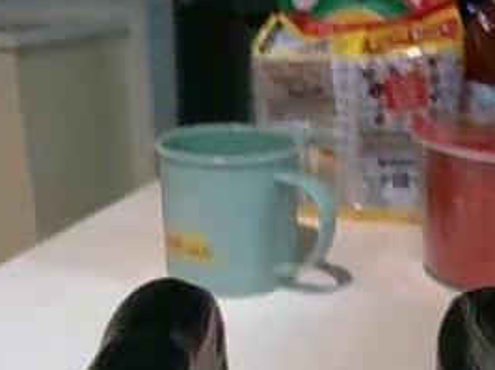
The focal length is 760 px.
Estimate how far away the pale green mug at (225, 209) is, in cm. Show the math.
Actual size ≈ 9.6 cm
Edge pixels: (162, 215), (334, 200)
Size in the image = √((334 - 162)² + (215 - 200)²) = 173 px
Distance = focal length × actual size / size in the image = 760 × 9.6 / 173 = 42.2 cm
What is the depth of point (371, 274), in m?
0.446
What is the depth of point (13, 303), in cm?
41.5
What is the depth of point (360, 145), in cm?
51.1
